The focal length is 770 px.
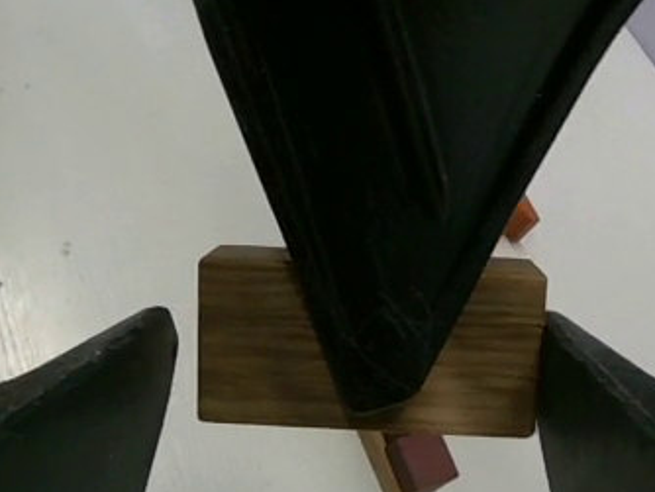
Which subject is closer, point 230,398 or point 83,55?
point 230,398

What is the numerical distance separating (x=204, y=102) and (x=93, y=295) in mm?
165

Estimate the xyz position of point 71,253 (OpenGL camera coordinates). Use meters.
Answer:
(-0.141, -0.004, -0.435)

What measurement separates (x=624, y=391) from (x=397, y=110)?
50mm

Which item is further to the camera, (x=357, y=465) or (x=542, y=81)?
(x=357, y=465)

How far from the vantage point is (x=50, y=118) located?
1.564 feet

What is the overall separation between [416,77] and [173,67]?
450 millimetres

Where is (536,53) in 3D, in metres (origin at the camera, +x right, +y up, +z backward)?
(0.031, 0.028, -0.112)

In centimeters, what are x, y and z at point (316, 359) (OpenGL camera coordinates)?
(-0.2, -2.0, -13.5)

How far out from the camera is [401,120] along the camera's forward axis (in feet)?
0.37

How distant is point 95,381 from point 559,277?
49.4 cm

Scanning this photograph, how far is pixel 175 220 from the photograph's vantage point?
18.52 inches

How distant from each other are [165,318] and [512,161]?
72 millimetres

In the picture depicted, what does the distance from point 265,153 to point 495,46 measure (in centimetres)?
3.7

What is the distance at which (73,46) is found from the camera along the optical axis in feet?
1.68

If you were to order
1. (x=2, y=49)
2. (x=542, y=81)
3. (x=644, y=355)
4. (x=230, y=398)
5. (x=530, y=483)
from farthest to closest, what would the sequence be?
(x=644, y=355) → (x=2, y=49) → (x=530, y=483) → (x=230, y=398) → (x=542, y=81)

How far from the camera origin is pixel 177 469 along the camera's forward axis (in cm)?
39.3

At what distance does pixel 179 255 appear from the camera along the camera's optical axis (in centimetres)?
45.8

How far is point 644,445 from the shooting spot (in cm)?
8.4

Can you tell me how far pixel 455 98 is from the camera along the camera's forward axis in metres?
0.11

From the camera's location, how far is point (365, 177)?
0.12 m

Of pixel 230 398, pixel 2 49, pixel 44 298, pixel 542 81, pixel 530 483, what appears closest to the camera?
pixel 542 81

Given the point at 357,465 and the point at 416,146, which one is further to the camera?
the point at 357,465
